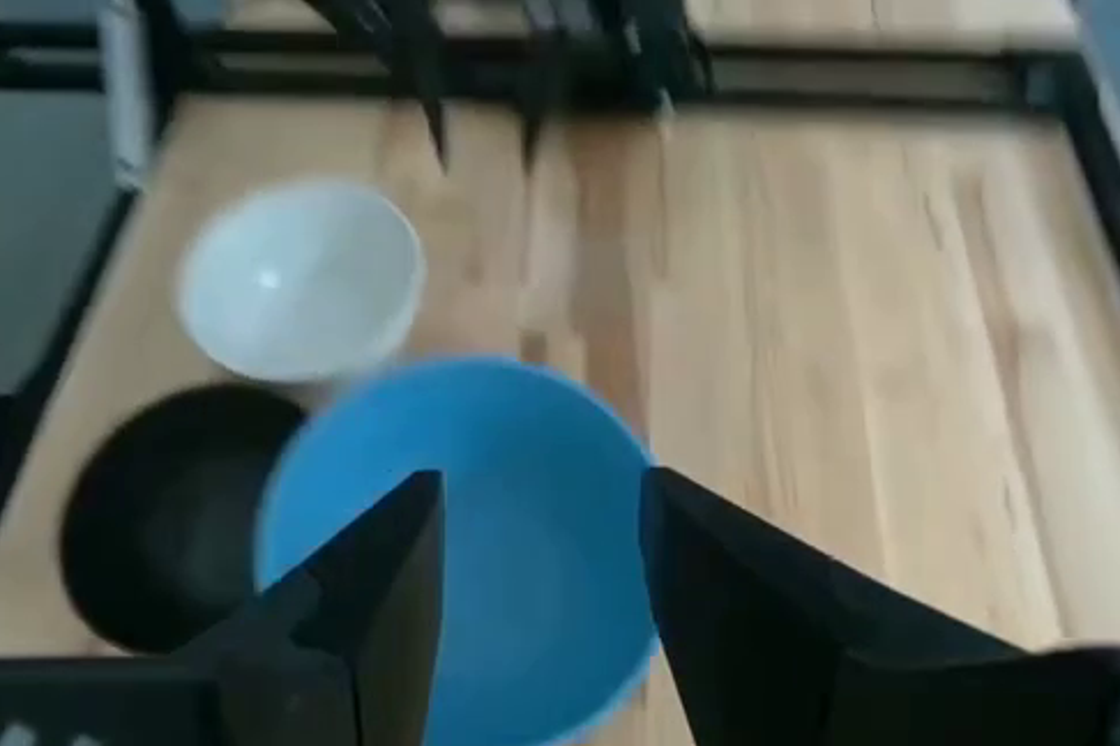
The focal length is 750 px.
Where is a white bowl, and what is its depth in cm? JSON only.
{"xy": [305, 263], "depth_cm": 51.8}
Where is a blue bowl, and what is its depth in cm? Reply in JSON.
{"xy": [478, 417], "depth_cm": 31.4}
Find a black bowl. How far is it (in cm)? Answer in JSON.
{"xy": [167, 498], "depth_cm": 44.2}
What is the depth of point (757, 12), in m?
0.670
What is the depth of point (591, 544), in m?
0.308
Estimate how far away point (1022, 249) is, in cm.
53.6
